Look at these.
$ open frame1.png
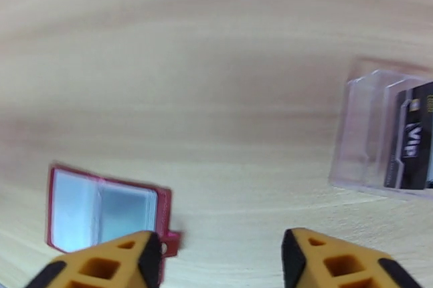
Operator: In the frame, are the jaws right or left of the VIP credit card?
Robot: Left.
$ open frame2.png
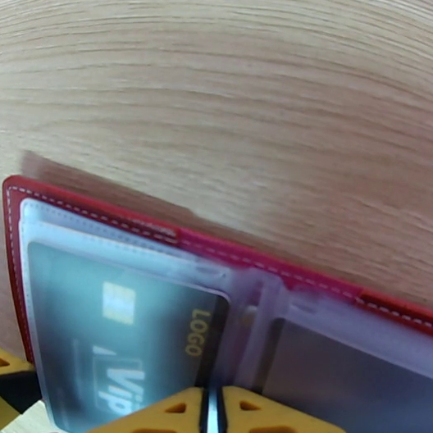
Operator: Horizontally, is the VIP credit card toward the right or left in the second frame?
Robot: Left.
